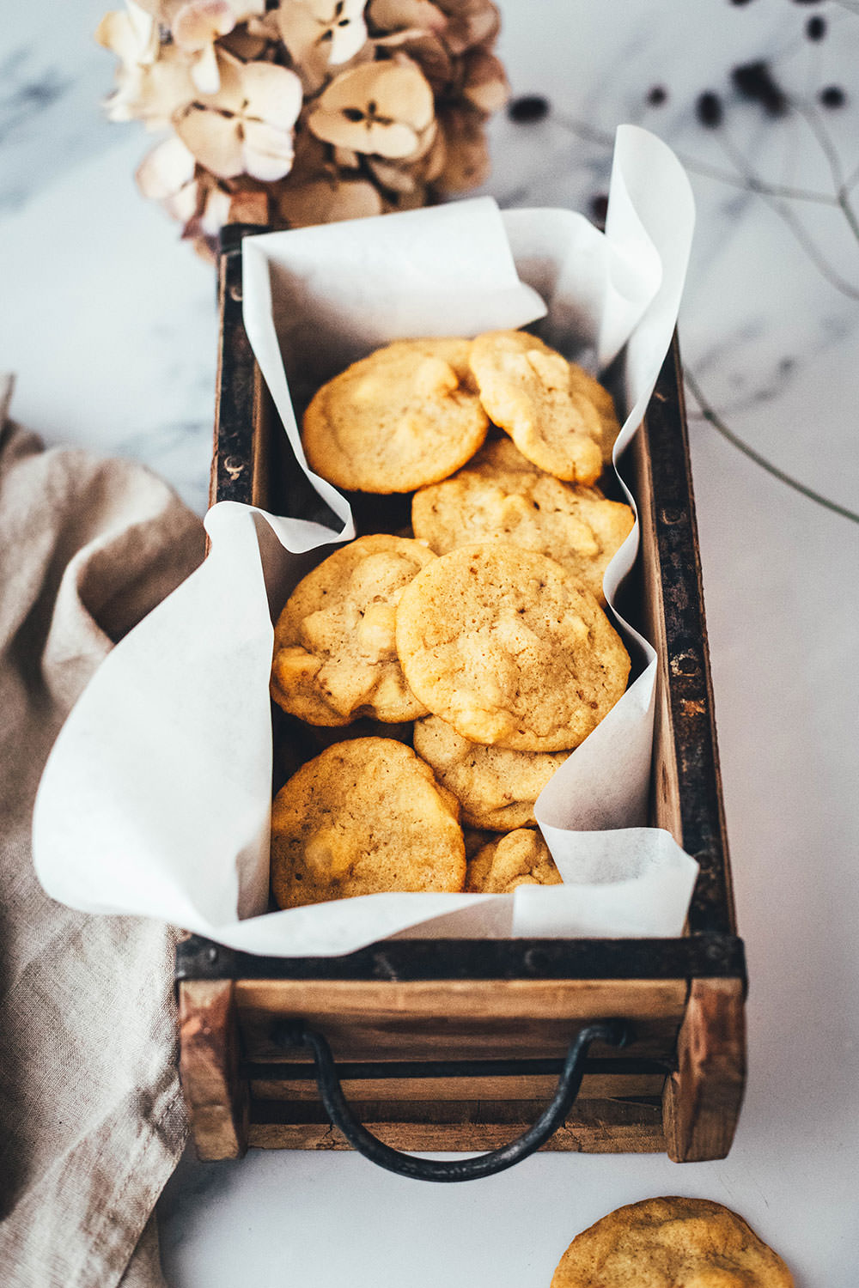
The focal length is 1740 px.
The real-world distance between the rustic wooden box near column 492, row 994 and the black metal handle near column 462, row 1164 is approximately 5cm.
Along the camera's viewing axis, the parchment paper near column 214, row 635 is 51cm out.
The distance of the wooden slat near column 456, row 1015 from the cookie near column 510, row 649 is about 11cm.
Of the wooden slat near column 456, row 1015 and the surface at column 842, row 1090, the more remote from the camera is the surface at column 842, row 1090.
The distance from the camera to the rustic wooden box near column 492, row 994 is 45cm.
Measured from the camera, the cookie near column 510, row 649 is 51cm away.
The distance separating the surface at column 514, row 373 and the parchment paper near column 214, row 635 is roughly 13cm.
